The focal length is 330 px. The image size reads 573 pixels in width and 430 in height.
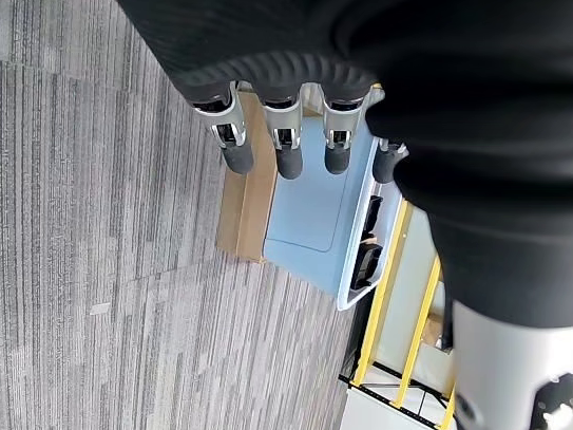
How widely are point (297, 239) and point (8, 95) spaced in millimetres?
555

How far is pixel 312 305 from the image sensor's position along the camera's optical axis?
154.9 cm

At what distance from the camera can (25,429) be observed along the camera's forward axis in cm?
62.9

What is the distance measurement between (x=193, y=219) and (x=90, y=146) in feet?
0.926

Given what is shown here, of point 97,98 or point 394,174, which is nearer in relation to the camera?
point 394,174

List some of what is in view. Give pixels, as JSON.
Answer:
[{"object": "box", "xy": [317, 205]}]

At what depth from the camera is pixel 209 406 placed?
1092mm

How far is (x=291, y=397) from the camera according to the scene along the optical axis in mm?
1654

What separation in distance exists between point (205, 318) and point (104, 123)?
587 millimetres

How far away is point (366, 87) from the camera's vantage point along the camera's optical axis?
0.110 meters

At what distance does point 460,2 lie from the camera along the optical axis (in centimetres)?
4.7

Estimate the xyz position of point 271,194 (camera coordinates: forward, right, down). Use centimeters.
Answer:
(81.6, -3.5, -4.8)

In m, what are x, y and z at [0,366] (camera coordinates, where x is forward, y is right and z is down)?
(0.576, -0.487, 0.259)

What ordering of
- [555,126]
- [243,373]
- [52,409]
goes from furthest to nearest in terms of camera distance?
[243,373]
[52,409]
[555,126]

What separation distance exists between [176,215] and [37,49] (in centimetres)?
37.7

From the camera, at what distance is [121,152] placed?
64.9cm

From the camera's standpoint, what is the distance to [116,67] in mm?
601

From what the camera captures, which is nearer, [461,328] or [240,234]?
[461,328]
